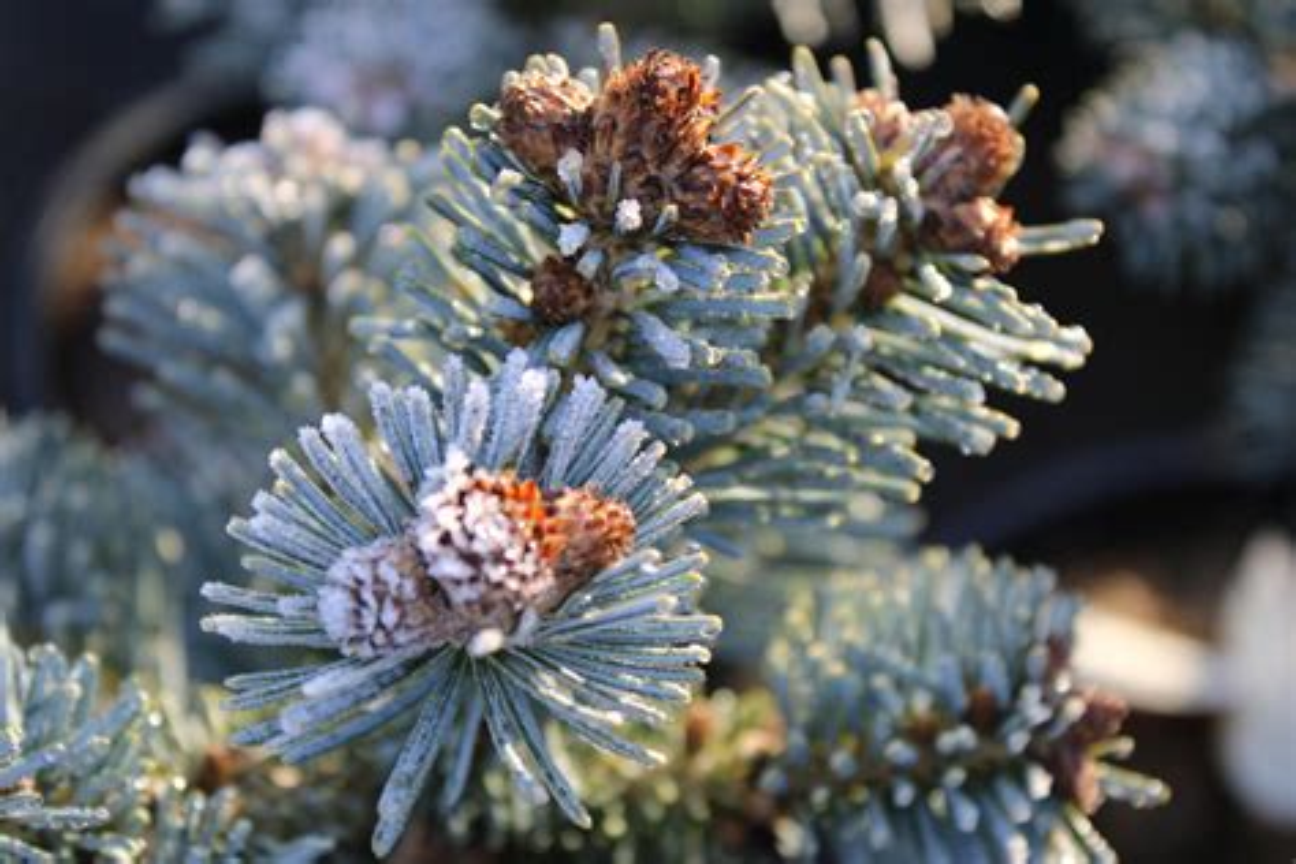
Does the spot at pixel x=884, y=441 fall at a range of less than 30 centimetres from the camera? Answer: yes
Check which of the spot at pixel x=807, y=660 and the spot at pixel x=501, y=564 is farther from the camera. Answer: the spot at pixel x=807, y=660
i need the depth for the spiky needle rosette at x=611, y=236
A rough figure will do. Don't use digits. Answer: twenty-one centimetres
